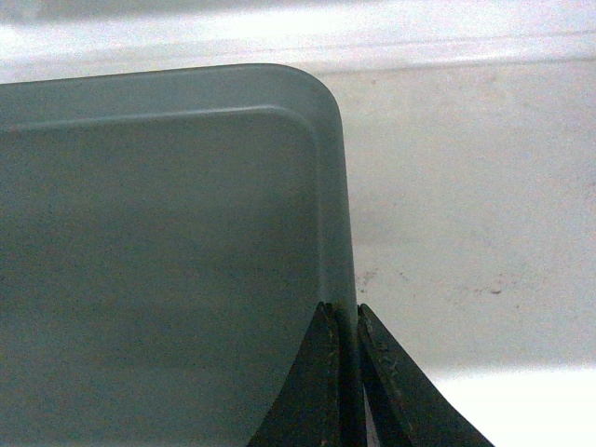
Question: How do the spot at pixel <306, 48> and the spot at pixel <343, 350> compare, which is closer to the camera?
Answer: The spot at pixel <343, 350>, it seems.

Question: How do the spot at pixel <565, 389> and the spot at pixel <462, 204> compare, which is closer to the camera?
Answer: The spot at pixel <565, 389>, it seems.

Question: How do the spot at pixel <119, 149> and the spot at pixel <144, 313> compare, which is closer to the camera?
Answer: The spot at pixel <144, 313>, it seems.

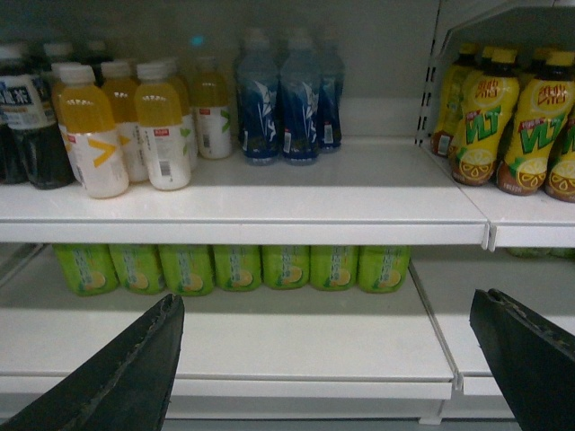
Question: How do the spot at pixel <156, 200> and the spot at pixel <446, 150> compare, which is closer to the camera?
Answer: The spot at pixel <156, 200>, it seems.

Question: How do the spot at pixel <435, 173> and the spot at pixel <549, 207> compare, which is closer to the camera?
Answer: The spot at pixel <549, 207>, it seems.

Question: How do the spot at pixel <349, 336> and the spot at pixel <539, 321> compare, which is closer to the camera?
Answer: The spot at pixel <539, 321>, it seems.

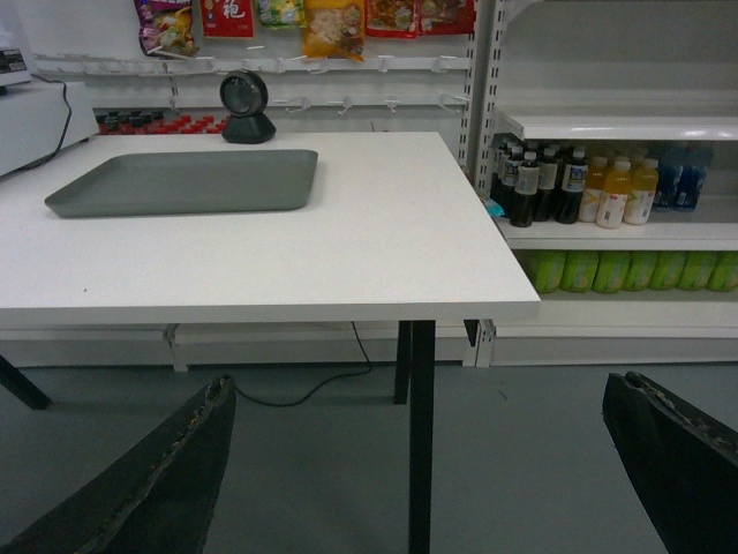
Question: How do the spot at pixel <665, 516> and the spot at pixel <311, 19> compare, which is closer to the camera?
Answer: The spot at pixel <665, 516>, it seems.

